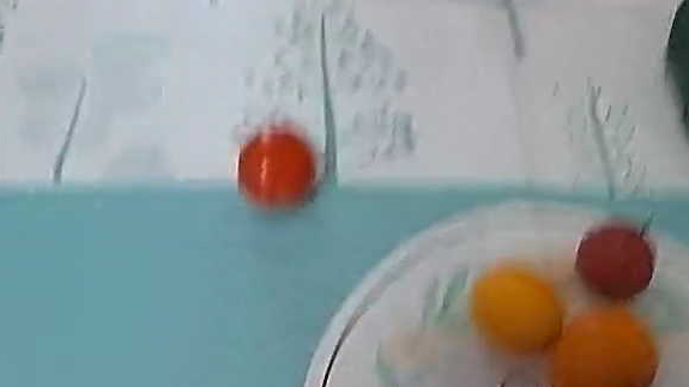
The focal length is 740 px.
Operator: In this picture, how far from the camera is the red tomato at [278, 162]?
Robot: Looking through the camera, the red tomato at [278, 162] is about 0.296 metres away.
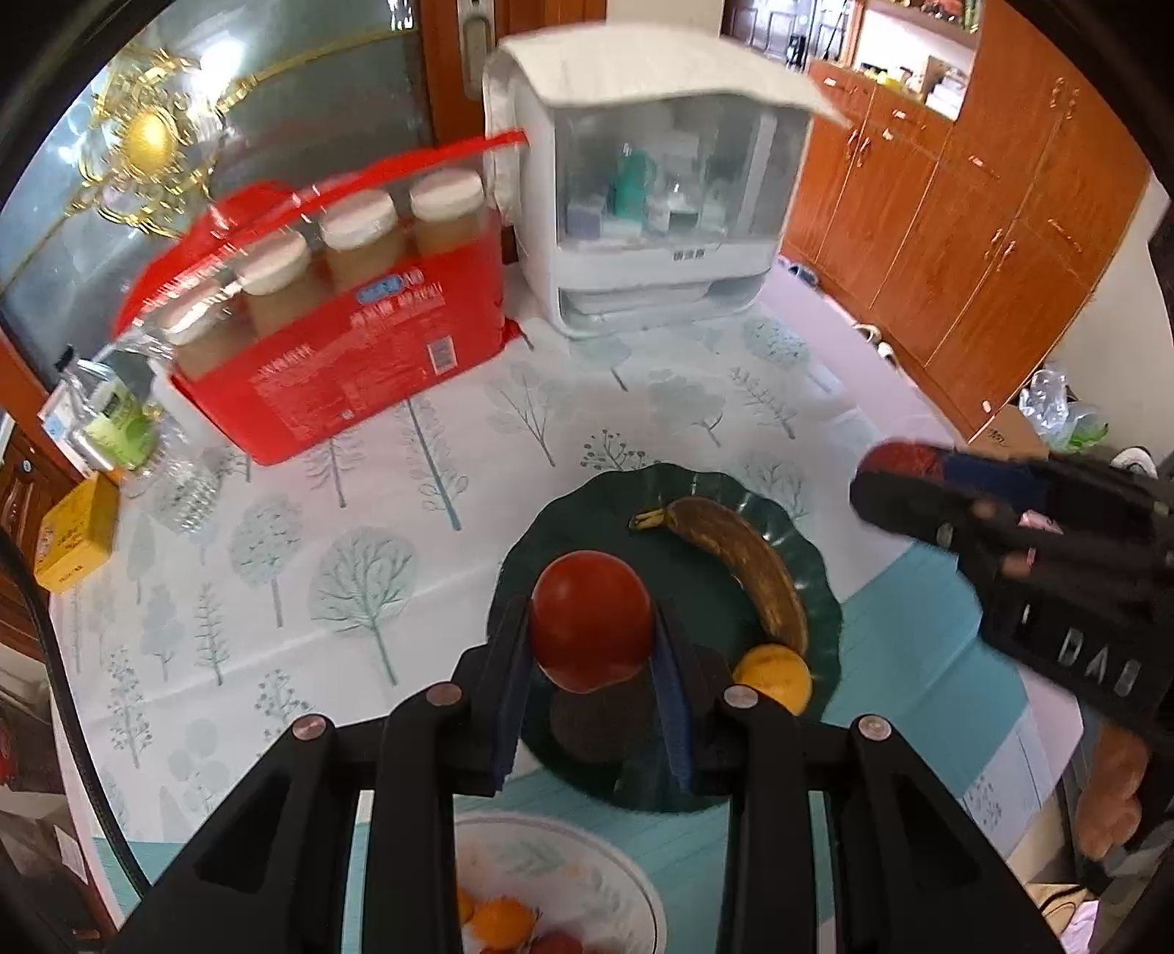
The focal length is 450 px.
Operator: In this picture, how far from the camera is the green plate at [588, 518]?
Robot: Looking through the camera, the green plate at [588, 518] is about 0.324 metres away.
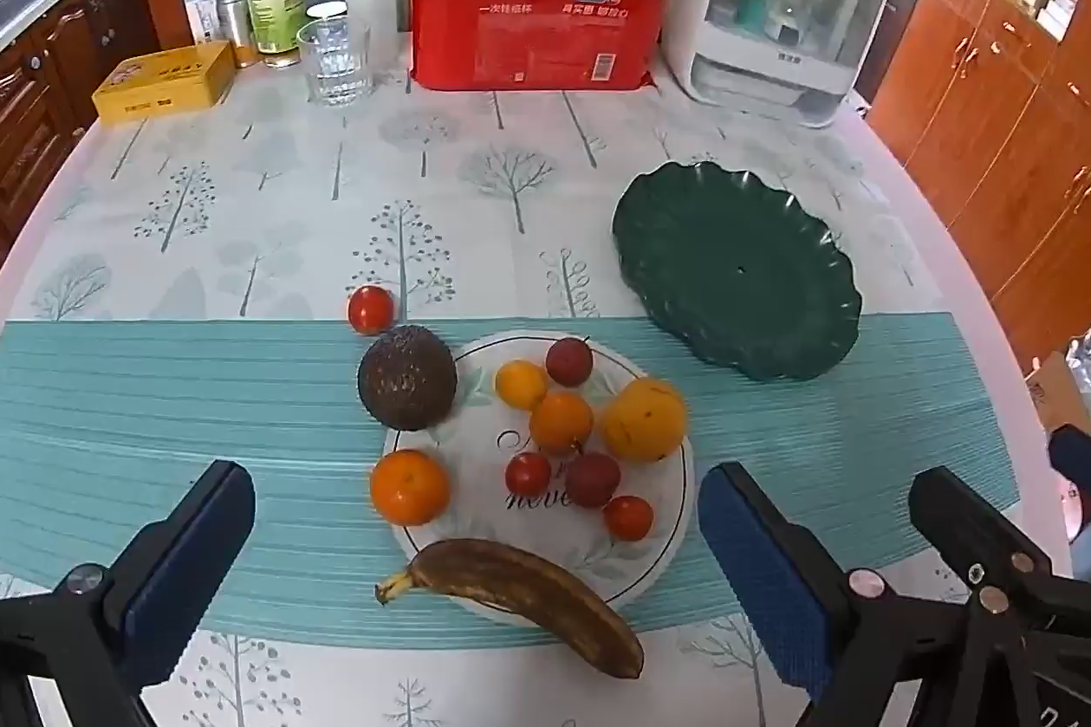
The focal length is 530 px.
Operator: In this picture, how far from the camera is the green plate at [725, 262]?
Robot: Looking through the camera, the green plate at [725, 262] is about 0.429 metres away.
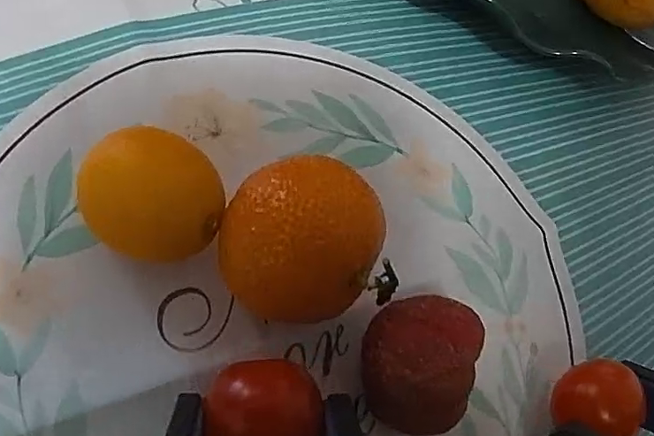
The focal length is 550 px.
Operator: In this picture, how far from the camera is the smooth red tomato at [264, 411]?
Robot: Looking through the camera, the smooth red tomato at [264, 411] is about 0.110 metres away.
